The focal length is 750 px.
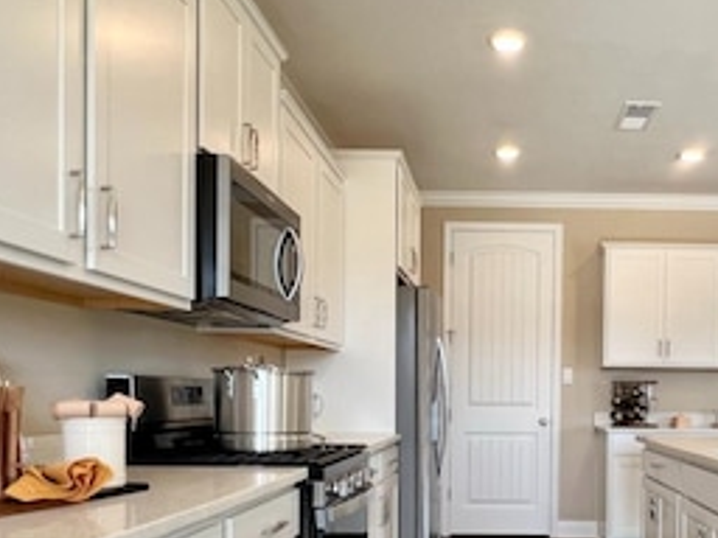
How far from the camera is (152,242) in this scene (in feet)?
6.70

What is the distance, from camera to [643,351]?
5.19m

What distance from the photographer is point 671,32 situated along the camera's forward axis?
10.2 feet

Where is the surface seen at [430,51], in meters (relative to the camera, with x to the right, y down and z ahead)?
(0.35, -0.91, 3.50)

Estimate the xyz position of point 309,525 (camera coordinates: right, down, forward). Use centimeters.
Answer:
(-14, 73, 212)

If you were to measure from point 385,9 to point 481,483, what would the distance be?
3530 mm

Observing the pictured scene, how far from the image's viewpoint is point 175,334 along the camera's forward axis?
3.02 meters

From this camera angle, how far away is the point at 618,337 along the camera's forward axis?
17.2ft

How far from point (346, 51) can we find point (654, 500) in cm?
244

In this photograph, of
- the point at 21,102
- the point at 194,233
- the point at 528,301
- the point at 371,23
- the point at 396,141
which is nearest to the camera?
the point at 21,102

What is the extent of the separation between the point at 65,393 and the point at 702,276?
14.3 ft

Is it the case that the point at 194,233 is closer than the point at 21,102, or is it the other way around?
the point at 21,102

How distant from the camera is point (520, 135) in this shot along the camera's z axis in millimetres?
4483

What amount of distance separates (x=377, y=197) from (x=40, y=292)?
7.28 feet

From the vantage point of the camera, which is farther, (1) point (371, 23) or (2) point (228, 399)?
(1) point (371, 23)

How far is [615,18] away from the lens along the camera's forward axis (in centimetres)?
304

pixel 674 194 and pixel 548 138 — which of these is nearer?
pixel 548 138

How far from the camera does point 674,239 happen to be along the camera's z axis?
18.1ft

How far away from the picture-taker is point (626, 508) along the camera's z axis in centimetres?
476

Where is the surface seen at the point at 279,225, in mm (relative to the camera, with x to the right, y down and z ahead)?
(-245, -128, 2801)

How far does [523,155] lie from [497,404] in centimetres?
185

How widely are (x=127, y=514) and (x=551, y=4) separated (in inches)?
96.0

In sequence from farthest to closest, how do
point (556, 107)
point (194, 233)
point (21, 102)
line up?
1. point (556, 107)
2. point (194, 233)
3. point (21, 102)
